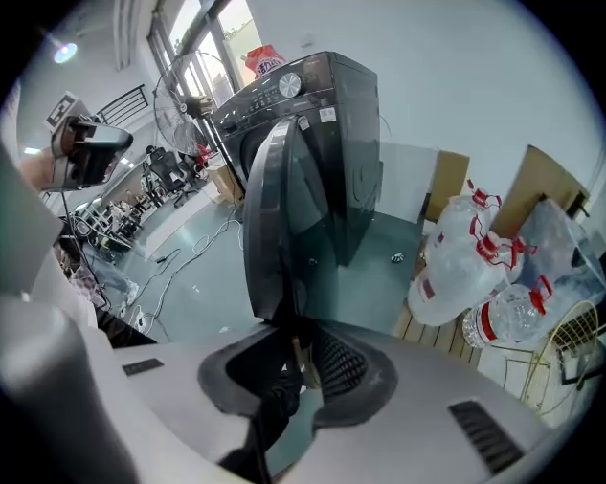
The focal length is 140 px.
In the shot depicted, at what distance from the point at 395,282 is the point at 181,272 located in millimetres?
1658

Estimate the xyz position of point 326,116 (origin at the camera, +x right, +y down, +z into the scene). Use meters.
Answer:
(0.057, -0.303, 0.284)

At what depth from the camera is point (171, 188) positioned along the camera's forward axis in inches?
80.79

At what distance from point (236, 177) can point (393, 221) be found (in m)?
1.310

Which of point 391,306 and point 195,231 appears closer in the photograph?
point 391,306

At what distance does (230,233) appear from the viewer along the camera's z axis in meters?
1.249

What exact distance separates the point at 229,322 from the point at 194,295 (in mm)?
425

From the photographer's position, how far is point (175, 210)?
2274 mm

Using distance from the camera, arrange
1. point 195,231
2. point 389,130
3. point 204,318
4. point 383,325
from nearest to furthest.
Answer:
point 383,325 → point 389,130 → point 204,318 → point 195,231

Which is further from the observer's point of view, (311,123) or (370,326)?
(370,326)

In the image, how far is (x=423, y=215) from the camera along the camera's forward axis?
84.0 centimetres

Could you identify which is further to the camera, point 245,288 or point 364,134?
point 245,288

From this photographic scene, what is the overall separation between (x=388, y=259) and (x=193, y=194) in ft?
11.100

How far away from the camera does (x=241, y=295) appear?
0.814m

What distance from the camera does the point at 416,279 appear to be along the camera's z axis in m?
0.573

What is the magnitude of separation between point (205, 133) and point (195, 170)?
2.636 feet

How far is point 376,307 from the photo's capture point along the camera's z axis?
1.945 ft

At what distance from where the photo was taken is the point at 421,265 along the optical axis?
28.74 inches

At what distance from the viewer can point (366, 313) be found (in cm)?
59.0

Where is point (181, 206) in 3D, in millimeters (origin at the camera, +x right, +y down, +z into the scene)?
(-2396, -733, 2324)

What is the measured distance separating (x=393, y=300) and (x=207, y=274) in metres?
1.250

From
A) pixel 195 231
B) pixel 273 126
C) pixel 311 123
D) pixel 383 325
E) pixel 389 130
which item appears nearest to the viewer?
pixel 311 123

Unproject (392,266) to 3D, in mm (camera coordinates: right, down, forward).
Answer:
(478, 128, 699)
